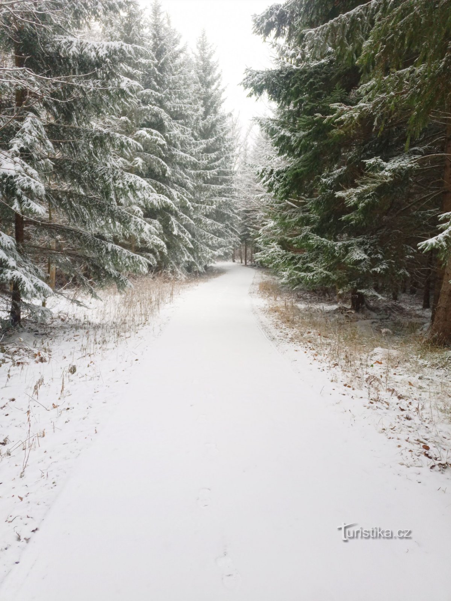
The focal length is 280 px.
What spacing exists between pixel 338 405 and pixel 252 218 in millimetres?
26231

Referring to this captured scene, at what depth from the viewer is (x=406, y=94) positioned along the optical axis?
4641 millimetres

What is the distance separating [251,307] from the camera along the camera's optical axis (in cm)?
1262

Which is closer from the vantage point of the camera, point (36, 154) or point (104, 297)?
point (36, 154)

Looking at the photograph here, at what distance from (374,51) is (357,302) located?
7.30 metres

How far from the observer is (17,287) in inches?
243

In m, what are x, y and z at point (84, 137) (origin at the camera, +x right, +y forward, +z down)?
(-3.34, 6.64, -3.88)

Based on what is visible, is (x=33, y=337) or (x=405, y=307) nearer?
(x=33, y=337)

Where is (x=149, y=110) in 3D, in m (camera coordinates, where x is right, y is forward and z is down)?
(-3.96, 14.46, -9.84)

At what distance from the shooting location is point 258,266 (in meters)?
38.8

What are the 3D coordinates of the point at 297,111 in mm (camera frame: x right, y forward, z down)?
(2172, 8430, -5711)

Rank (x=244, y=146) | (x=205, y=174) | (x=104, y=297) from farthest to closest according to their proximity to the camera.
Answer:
(x=244, y=146), (x=205, y=174), (x=104, y=297)

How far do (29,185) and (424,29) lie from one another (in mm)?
6513

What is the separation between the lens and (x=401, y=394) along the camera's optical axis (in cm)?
466

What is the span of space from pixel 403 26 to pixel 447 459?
5.43 meters

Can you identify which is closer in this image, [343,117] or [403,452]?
[403,452]

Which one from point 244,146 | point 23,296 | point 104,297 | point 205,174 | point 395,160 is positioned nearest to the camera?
point 23,296

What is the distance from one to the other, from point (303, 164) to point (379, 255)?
3.32 meters

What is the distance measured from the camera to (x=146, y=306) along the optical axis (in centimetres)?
1062

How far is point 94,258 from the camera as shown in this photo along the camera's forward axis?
7.58 meters

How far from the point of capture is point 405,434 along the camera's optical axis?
3693mm

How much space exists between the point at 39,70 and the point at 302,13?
7.17 meters

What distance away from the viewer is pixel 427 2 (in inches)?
133
